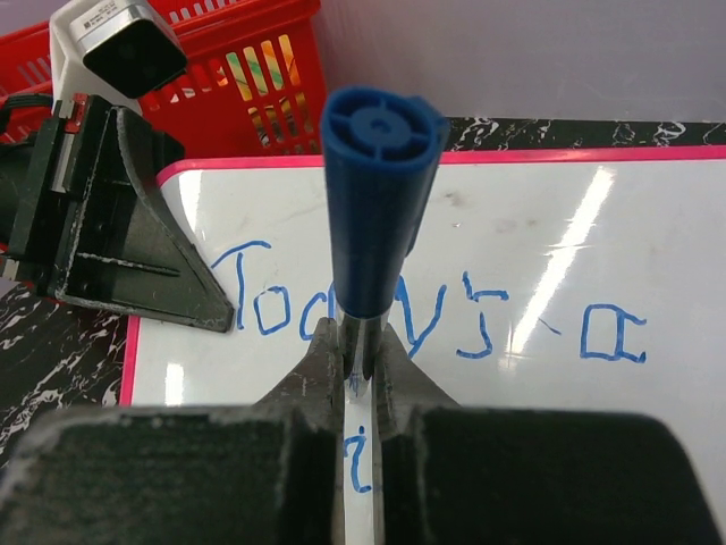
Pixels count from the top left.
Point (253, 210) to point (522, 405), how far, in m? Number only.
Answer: 0.155
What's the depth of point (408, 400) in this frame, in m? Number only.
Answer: 0.084
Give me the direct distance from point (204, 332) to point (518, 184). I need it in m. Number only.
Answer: 0.165
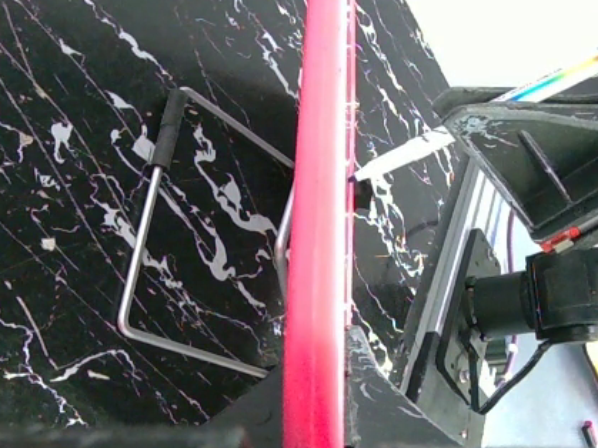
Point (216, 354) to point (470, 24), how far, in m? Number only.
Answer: 0.545
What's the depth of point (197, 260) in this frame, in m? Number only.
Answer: 0.323
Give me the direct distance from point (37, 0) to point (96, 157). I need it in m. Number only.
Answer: 0.080
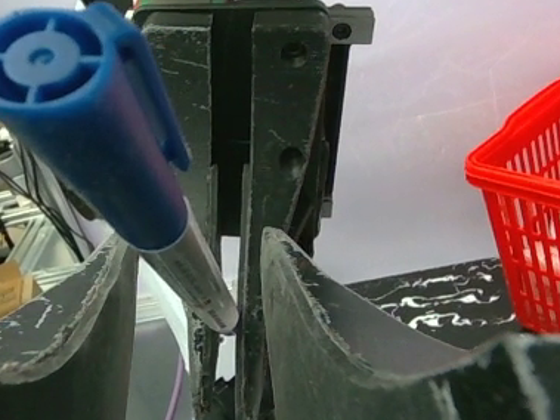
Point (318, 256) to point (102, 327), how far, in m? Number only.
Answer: 0.820
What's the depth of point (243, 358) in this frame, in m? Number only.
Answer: 0.182
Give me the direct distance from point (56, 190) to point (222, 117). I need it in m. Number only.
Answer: 0.655
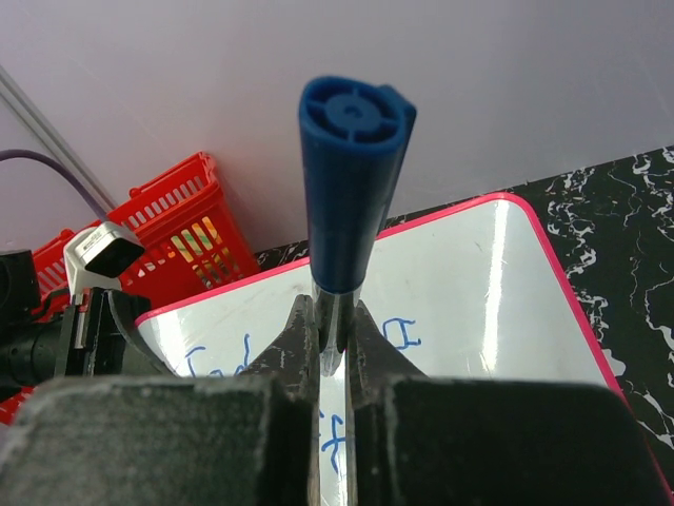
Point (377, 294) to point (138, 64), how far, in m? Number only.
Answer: 0.629
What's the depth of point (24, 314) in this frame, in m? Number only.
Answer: 0.352
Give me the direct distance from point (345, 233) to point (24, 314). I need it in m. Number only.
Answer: 0.401
